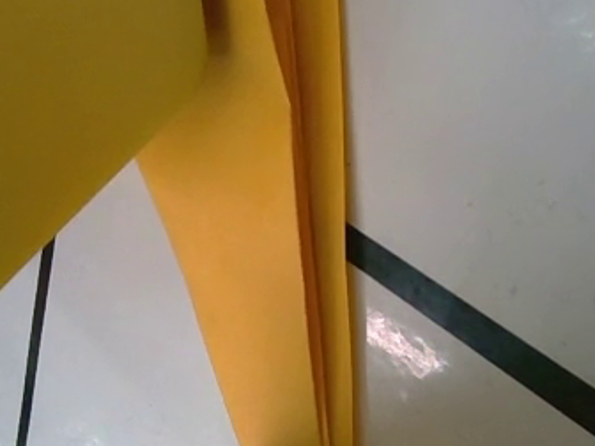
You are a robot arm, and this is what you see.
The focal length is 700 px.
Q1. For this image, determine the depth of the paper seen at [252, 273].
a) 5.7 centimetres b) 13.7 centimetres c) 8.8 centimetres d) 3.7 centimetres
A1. c) 8.8 centimetres

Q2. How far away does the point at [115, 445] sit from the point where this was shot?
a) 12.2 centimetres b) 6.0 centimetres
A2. a) 12.2 centimetres

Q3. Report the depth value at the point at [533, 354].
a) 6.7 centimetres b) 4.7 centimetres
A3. a) 6.7 centimetres

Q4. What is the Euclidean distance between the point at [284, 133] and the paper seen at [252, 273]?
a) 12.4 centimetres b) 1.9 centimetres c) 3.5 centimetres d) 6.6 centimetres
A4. b) 1.9 centimetres

